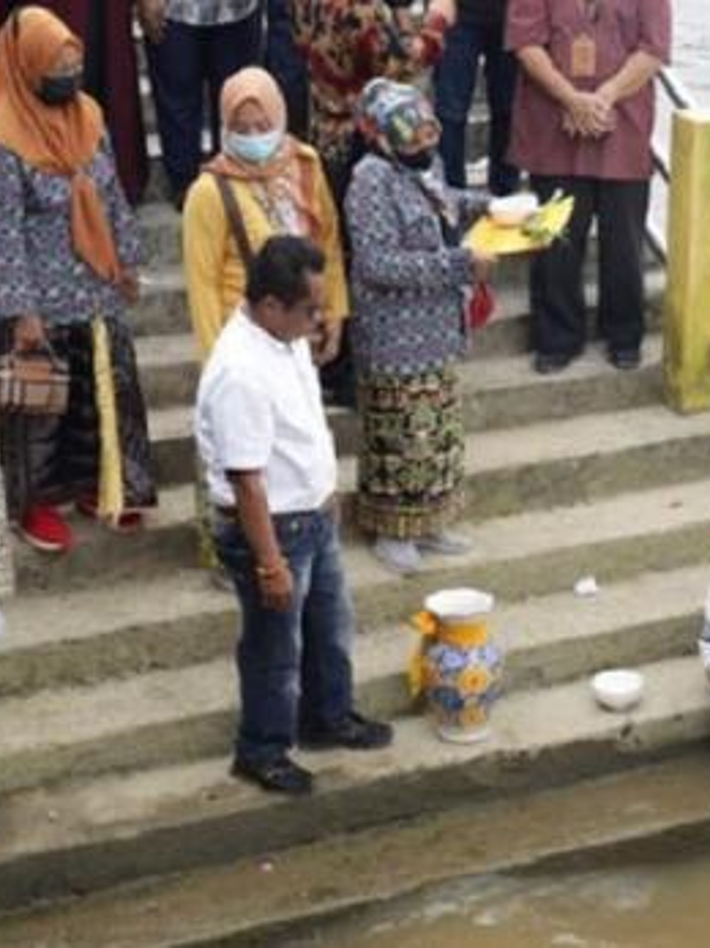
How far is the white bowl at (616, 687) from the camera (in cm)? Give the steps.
Edges: (588, 686), (645, 686)
Real size ≈ 17.2 cm
Size in the image = 645 - 588 = 57 px
Focal length ≈ 2350 px
Depth = focal length · real size / size in the image = 2350 · 17.2 / 57 = 709.1 cm
